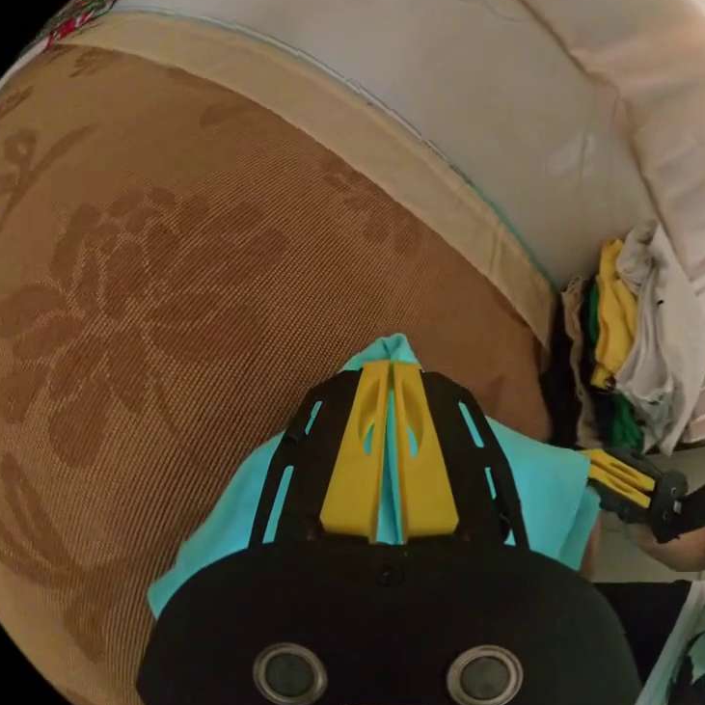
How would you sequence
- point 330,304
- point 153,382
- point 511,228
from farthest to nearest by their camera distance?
point 511,228, point 330,304, point 153,382

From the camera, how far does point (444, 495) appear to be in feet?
0.209

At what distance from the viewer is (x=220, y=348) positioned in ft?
0.548

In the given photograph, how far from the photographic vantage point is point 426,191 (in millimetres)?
293

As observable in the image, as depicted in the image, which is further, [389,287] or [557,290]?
[557,290]

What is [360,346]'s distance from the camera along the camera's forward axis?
0.216m

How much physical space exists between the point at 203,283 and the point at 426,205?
0.254 meters

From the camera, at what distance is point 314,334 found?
0.199 m

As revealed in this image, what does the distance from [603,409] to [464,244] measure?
36.3cm

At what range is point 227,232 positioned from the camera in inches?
7.07

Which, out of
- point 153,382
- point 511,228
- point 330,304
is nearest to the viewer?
point 153,382

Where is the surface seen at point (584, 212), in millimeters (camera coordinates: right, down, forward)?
(379, -246, 311)

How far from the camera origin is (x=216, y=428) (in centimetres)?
15.6

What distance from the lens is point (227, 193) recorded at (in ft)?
0.600

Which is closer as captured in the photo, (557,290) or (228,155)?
(228,155)

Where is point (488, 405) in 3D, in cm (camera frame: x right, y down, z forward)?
(14.6, 5.8, 26.5)

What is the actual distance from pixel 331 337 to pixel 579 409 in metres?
0.396

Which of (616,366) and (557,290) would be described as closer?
(616,366)

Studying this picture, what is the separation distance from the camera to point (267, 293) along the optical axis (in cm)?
18.8

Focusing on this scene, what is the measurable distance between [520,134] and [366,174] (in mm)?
260

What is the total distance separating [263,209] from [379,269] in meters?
0.111

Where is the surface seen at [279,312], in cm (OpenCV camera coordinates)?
(-5.2, -2.8, 18.9)

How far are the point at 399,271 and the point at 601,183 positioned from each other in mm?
398
